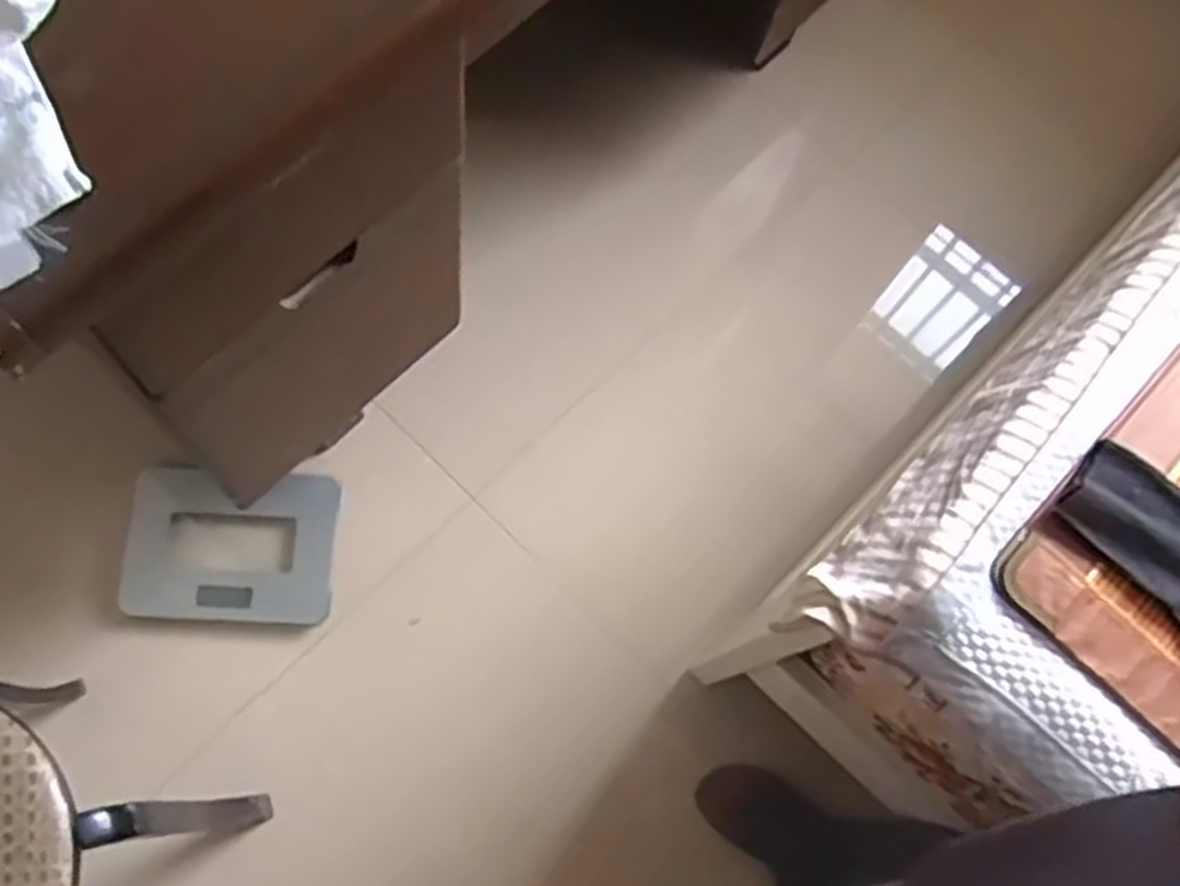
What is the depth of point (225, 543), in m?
1.23
